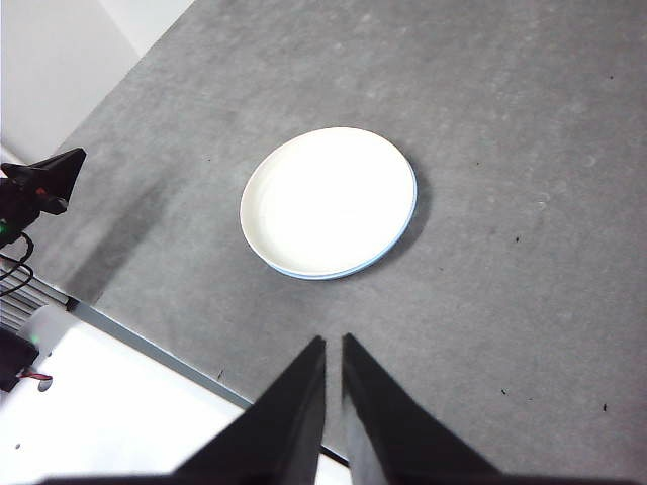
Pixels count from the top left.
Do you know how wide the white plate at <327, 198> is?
Just about 19.7 cm.
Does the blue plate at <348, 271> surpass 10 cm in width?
Yes
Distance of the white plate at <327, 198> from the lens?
Estimated at 53.8 cm.
